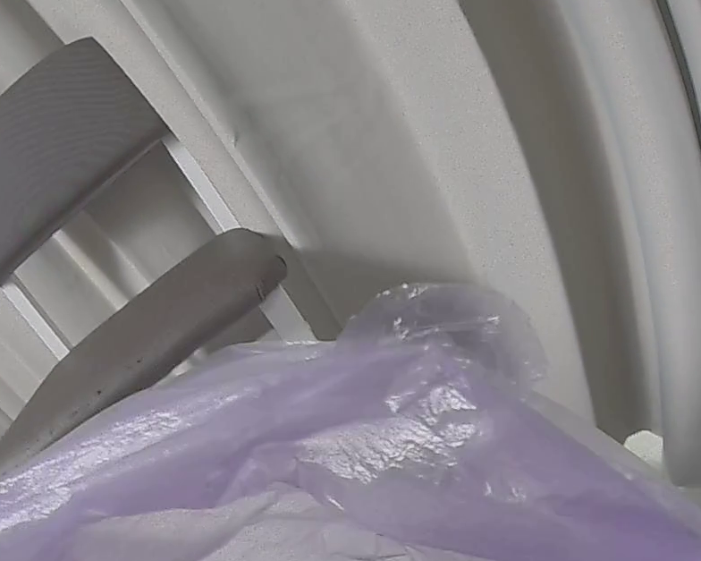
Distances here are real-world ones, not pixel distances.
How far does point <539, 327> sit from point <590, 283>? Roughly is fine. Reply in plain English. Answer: Somewhere around 65 millimeters.
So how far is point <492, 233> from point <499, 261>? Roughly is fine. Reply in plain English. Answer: Close to 32 millimeters.
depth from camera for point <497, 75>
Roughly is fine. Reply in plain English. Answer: 347 millimeters from the camera.
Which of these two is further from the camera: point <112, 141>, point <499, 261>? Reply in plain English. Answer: Point <112, 141>, by depth.
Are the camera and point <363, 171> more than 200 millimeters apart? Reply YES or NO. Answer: YES
